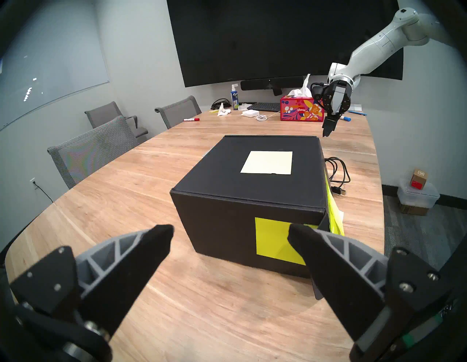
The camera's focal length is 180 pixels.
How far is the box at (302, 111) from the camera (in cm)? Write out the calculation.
Physical size ≈ 12.0 cm
Edges: (302, 97), (302, 120)
Size in pixels = 120 - 97 = 23 px
Depth = focal length × physical size / size in pixels = 180 × 12.0 / 23 = 93.9 cm
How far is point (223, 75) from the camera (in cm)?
135.3
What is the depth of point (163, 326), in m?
0.232
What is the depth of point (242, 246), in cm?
27.3
